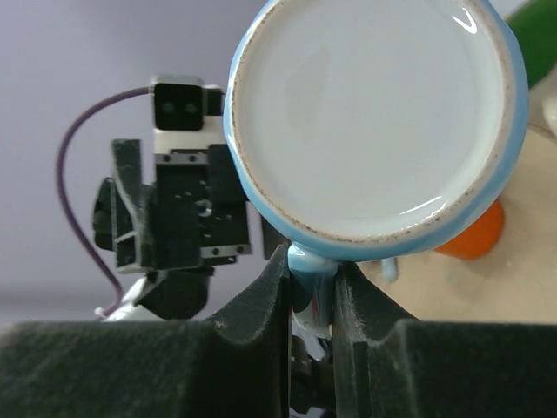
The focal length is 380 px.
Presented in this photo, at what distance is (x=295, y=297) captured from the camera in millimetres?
114

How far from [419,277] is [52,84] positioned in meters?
0.651

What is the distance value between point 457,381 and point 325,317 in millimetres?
92

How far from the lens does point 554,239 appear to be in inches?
12.83

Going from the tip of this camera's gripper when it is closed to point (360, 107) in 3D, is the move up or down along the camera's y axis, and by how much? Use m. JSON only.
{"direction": "up", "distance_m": 0.044}

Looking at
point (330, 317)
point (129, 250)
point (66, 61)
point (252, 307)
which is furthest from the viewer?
point (66, 61)

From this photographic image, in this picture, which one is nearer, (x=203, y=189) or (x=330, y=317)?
(x=330, y=317)

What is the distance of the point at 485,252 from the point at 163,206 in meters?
0.334

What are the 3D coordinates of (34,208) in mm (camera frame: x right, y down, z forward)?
(-423, 0, 700)

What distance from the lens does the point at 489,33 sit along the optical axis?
88 millimetres

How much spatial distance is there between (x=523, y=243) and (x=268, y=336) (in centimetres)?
38.5

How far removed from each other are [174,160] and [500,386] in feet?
1.044

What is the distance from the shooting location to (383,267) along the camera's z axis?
0.558 m

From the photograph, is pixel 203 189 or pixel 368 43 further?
pixel 203 189

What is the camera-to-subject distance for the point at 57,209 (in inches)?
27.81

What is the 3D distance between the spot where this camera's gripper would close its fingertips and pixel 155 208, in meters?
0.195

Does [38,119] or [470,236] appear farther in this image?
[38,119]

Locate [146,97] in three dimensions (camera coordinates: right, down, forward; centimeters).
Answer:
(-22.5, -19.3, 68.0)

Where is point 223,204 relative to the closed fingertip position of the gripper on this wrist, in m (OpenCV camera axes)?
(-0.059, -0.022, 0.172)

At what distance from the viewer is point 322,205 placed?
9.6 centimetres

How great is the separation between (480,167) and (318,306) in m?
0.062

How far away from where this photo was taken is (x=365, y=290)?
3.73 inches

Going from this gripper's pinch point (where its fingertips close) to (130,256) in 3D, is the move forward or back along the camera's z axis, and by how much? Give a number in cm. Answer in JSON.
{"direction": "forward", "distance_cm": 13.0}

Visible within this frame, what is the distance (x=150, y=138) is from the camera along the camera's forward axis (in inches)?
27.44

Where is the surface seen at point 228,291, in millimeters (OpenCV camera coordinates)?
(-102, 171, 800)

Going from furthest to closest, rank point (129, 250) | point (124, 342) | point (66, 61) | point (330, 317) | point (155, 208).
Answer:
1. point (66, 61)
2. point (155, 208)
3. point (129, 250)
4. point (330, 317)
5. point (124, 342)

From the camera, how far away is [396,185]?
0.093 m
